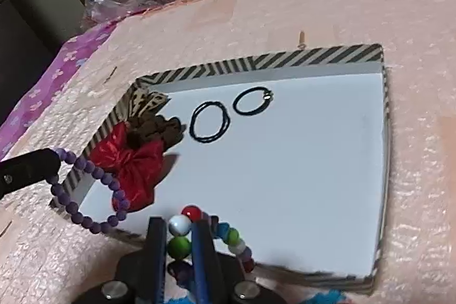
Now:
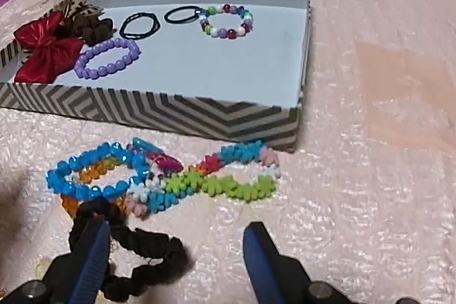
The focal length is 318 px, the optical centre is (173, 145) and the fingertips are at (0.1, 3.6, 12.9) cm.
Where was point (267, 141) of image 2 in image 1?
[344, 290]
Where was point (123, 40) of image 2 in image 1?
[194, 143]
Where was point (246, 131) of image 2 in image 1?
[324, 288]
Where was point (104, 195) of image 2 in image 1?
out of view
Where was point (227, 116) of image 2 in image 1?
[304, 278]
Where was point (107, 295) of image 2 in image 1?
out of view
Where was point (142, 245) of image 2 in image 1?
out of view
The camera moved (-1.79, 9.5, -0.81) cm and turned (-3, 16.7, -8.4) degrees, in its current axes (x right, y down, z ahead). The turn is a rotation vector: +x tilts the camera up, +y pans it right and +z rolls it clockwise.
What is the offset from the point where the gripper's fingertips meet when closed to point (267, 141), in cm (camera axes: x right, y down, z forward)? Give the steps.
Same point in image 1: (344, 290)
Lens distortion: too large to triangulate
Depth by eye ≈ 19.7 cm
Right of the camera ≈ 6.0 cm
Down from the camera ≈ -0.3 cm
Offset = (right, down, depth) - fingertips = (6.0, -0.3, 19.7) - (0.1, 3.6, 12.9) = (5.9, -3.9, 6.8) cm
Between the fingers? no
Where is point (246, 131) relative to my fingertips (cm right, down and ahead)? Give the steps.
Same point in image 1: (324, 288)
Lens distortion: too large to triangulate
Depth by eye ≈ 19.7 cm
Right of the camera ≈ 4.7 cm
Down from the camera ≈ -0.9 cm
Offset = (right, down, depth) - fingertips = (4.7, -0.9, 19.7) - (0.1, 3.6, 12.9) = (4.6, -4.5, 6.8) cm
Between the fingers? no
